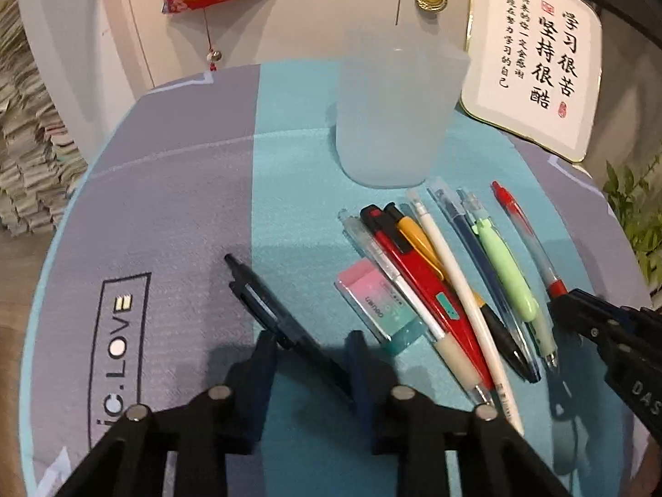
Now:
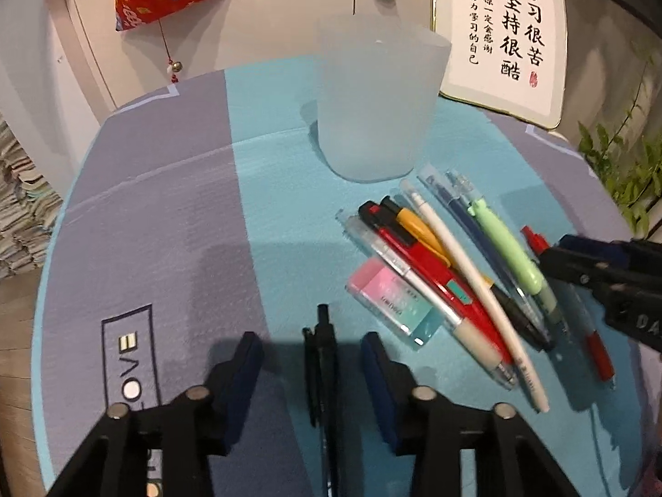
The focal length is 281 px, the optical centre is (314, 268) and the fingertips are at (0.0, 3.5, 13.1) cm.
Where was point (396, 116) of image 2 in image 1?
[409, 127]
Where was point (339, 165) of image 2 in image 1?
[352, 168]
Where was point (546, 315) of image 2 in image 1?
[537, 345]
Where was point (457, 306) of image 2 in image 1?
[442, 319]
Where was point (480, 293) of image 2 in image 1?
[469, 310]
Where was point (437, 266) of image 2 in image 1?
[429, 277]
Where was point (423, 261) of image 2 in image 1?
[416, 270]
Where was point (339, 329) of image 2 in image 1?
[321, 322]
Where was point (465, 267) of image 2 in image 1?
[458, 283]
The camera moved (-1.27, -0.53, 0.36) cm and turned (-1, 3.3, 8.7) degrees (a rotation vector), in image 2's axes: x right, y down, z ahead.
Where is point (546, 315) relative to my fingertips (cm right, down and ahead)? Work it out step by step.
Match in image 1: (537, 345)
Lens distortion: too large to triangulate
Estimated depth ≈ 12.5 cm
Right of the camera ≈ 14.0 cm
Down from the camera ≈ 2.8 cm
From the fingertips = (right, down, depth) - fingertips = (14.0, 2.8, 12.5) - (0.0, 3.5, 13.1) = (14.0, -0.7, -0.6) cm
Would the fingertips close on that exact spot? no
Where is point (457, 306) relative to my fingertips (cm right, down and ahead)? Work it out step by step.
Match in image 1: (442, 319)
Lens distortion: too large to triangulate
Estimated depth ≈ 12.7 cm
Right of the camera ≈ 7.1 cm
Down from the camera ≈ 1.9 cm
From the fingertips = (right, down, depth) - fingertips = (7.1, 1.9, 12.7) - (0.0, 3.5, 13.1) = (7.1, -1.6, -0.4) cm
Would the fingertips close on that exact spot? no
